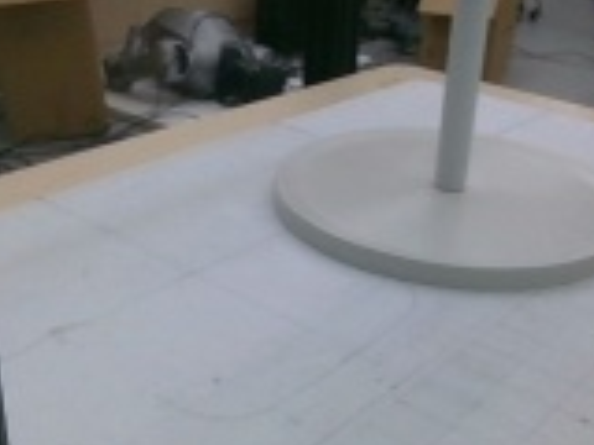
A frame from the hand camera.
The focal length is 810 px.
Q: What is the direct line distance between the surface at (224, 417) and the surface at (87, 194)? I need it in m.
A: 0.224
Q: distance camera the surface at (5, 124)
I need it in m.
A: 2.490
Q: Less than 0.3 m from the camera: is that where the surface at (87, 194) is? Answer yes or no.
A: no
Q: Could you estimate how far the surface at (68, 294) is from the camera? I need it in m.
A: 0.372
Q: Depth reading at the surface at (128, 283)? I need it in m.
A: 0.384
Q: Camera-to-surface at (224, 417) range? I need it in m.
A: 0.297
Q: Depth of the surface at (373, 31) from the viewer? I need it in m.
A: 3.863
